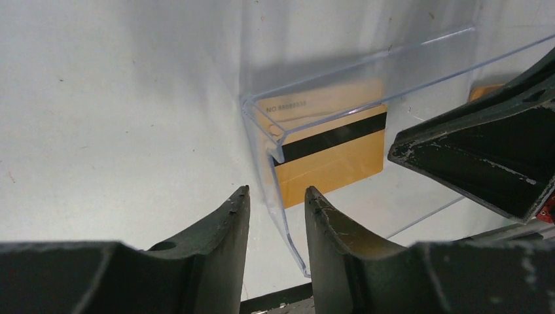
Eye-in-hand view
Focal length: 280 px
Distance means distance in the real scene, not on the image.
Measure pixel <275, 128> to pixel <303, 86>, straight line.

0.032 m

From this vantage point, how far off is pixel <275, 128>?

0.182 m

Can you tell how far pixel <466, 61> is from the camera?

0.227 m

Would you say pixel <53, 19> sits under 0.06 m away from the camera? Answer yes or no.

no

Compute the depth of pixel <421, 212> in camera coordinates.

0.300 m

